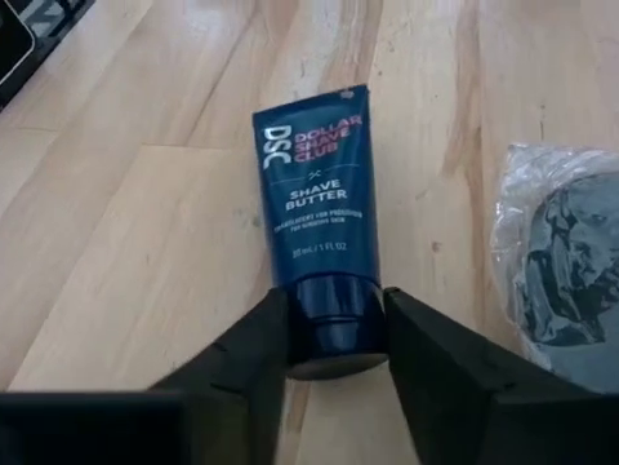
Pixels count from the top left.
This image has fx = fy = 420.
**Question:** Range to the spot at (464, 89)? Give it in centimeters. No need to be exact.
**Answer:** Approx. 18 cm.

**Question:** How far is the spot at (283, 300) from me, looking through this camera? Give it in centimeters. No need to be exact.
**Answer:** Approx. 10 cm.

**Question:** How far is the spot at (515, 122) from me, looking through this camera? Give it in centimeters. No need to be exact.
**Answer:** Approx. 17 cm.

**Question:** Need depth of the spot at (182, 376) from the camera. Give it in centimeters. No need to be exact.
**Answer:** Approx. 6 cm.

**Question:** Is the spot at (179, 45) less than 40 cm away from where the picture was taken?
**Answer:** Yes.

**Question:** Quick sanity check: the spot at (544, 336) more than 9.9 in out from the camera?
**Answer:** No.

